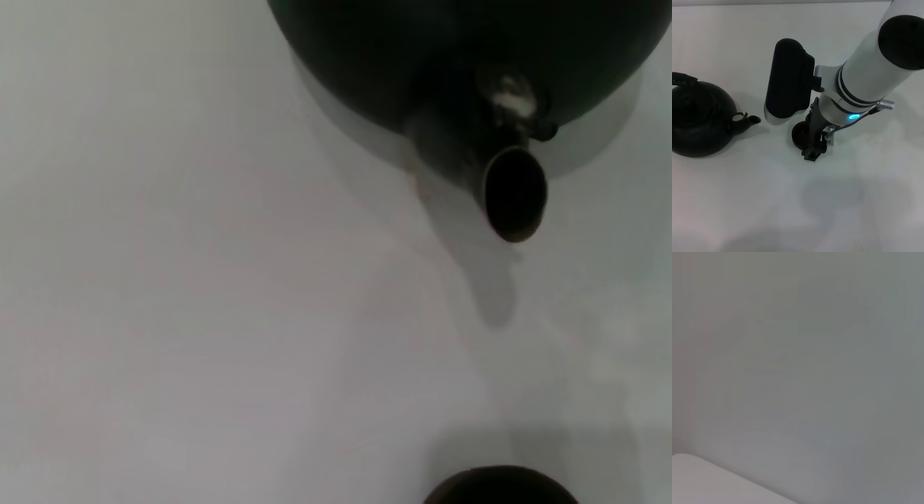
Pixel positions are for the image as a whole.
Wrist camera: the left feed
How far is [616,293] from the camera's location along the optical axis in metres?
0.211

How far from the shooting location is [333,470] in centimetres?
18.3

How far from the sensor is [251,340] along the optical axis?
18.8 cm

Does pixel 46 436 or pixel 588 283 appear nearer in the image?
pixel 46 436

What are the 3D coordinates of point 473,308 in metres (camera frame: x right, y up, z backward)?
(0.041, -0.017, -0.202)

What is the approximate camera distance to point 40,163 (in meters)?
0.191

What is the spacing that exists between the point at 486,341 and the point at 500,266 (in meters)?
0.025

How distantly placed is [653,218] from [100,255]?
18.1 centimetres

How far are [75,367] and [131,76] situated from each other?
9.2 centimetres

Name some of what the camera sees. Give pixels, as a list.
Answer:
- spout [504,179]

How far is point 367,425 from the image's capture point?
0.188 meters

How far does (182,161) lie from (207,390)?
71 millimetres

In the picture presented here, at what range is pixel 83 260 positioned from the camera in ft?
0.611

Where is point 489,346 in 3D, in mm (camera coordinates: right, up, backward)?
(46, -29, -200)

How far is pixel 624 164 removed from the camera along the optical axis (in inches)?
8.84

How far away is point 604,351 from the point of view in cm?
20.5

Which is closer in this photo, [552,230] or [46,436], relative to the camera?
[46,436]
